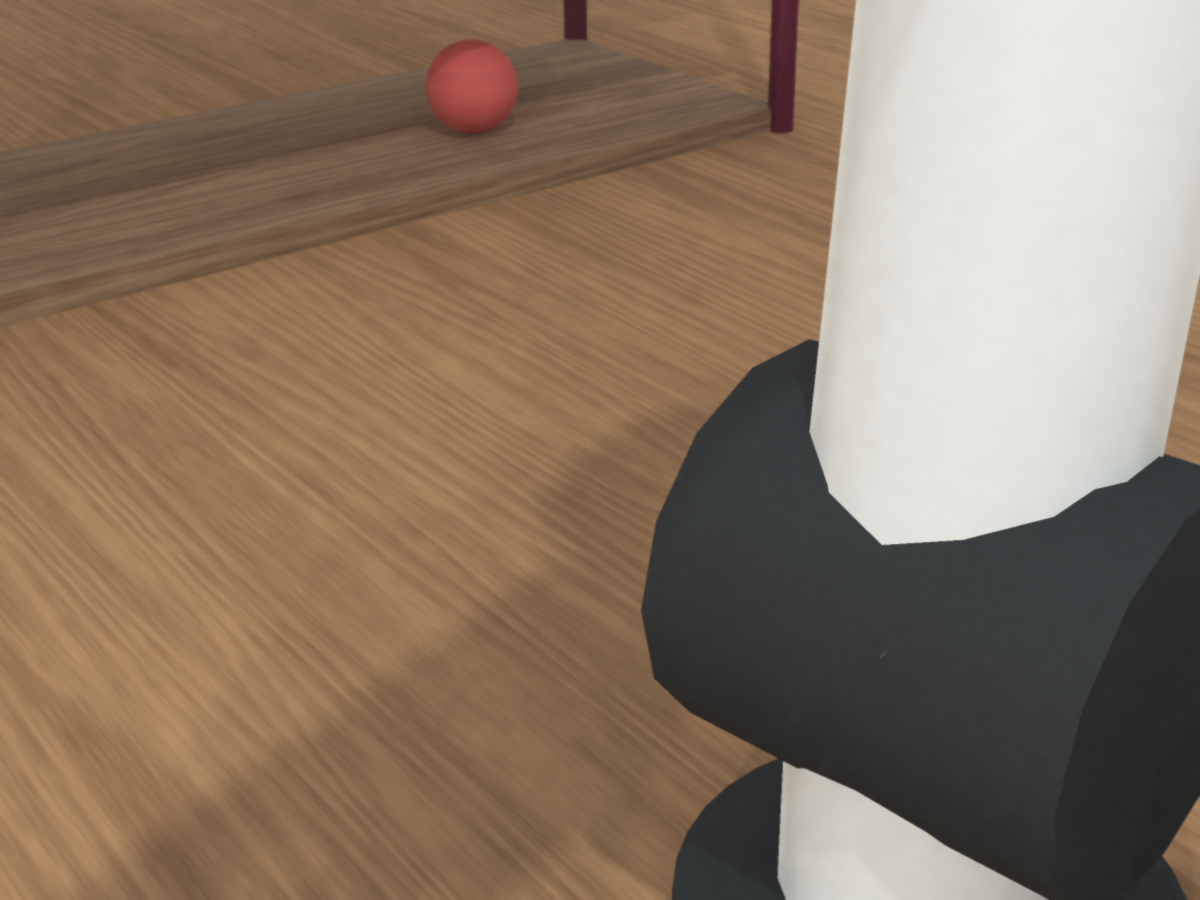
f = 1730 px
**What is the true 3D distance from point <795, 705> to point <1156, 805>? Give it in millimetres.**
85

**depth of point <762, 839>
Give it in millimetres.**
464

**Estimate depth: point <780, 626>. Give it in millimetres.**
382

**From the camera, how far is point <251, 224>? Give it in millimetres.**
940

